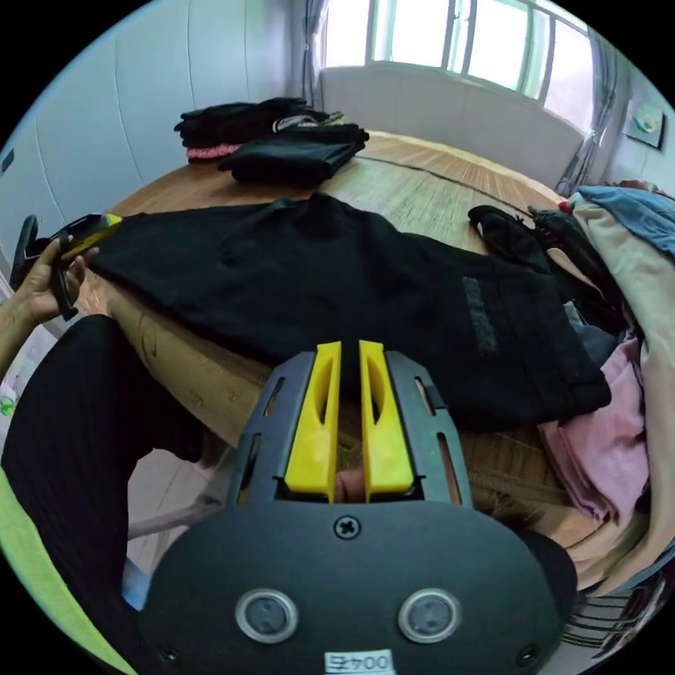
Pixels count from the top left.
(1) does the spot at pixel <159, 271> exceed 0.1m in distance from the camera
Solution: Yes.
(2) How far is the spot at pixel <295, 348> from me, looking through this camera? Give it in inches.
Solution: 8in.
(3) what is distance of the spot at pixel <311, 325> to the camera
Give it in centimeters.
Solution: 22cm.
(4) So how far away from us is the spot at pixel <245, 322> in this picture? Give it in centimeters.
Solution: 22cm.
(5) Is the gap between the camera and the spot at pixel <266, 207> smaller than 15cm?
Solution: No.
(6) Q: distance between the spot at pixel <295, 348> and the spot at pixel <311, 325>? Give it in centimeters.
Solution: 3cm.
